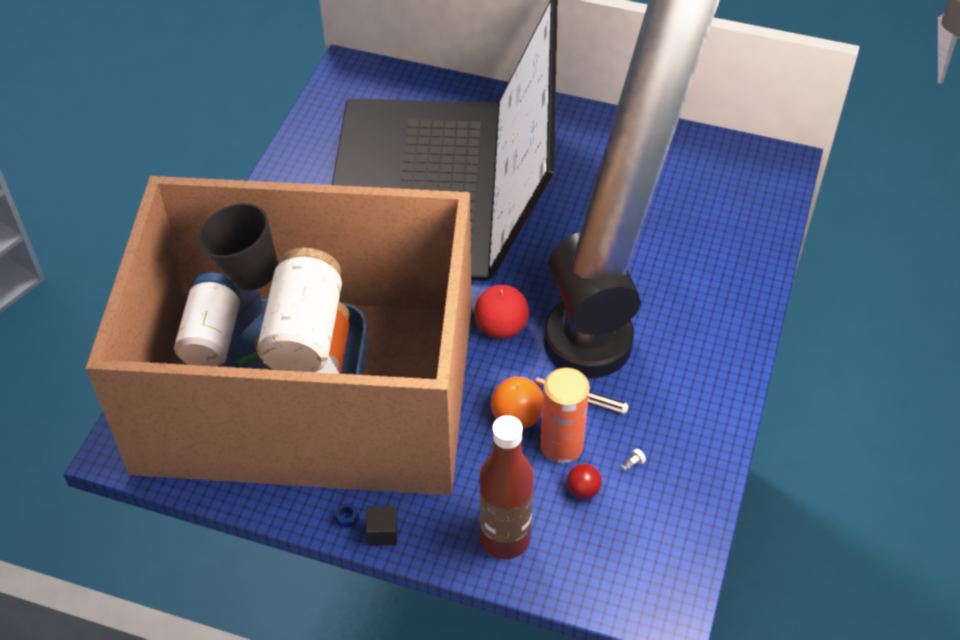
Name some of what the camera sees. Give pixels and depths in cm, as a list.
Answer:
- bottle (506, 493): 140.3 cm
- bolt (634, 459): 158.4 cm

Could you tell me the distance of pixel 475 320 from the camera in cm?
174.1

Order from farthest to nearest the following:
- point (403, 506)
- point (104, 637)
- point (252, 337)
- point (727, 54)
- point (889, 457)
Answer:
point (889, 457) > point (727, 54) > point (252, 337) > point (403, 506) > point (104, 637)

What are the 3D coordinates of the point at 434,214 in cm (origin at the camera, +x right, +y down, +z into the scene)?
(-5.7, -13.1, 160.3)

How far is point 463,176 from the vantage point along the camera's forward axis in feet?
6.22

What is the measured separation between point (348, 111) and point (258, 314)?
443 mm

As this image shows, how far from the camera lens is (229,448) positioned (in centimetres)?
152.4

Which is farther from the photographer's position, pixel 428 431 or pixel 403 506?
pixel 403 506

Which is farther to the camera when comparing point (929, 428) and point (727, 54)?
point (929, 428)

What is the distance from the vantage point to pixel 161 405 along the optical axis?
1.46 meters

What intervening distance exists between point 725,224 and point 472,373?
44.9 centimetres

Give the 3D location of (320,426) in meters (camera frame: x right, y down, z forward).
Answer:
(-0.182, 0.122, 1.473)

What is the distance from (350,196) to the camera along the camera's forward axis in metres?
1.59

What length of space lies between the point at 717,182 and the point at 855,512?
39.06 inches

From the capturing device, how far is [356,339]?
1.71 metres

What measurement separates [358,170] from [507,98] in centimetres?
25.1

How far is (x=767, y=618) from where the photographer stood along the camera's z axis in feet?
8.03

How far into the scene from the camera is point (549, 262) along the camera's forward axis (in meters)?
1.63
